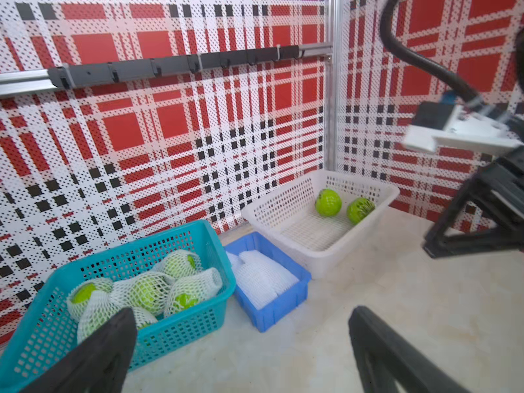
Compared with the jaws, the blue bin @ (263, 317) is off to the right.
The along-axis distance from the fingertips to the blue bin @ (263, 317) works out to 190 millimetres.
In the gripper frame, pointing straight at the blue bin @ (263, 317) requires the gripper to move down.
